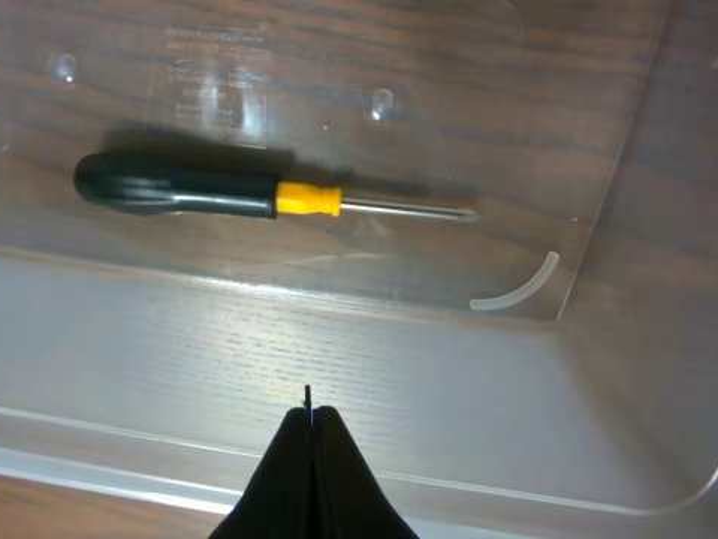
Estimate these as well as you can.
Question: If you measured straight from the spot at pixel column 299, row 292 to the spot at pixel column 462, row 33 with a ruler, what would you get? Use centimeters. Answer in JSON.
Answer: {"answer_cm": 11}

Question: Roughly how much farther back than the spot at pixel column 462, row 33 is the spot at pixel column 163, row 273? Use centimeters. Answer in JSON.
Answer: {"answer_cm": 3}

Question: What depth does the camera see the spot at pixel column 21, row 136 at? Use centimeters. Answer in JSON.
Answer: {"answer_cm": 18}

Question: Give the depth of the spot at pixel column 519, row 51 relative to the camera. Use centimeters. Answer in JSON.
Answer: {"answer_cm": 17}

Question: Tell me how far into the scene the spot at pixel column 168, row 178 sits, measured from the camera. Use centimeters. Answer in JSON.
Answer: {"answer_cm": 18}

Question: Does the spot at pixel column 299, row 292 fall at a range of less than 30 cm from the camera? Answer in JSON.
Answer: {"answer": true}

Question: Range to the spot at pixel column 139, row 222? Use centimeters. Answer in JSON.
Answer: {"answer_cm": 19}

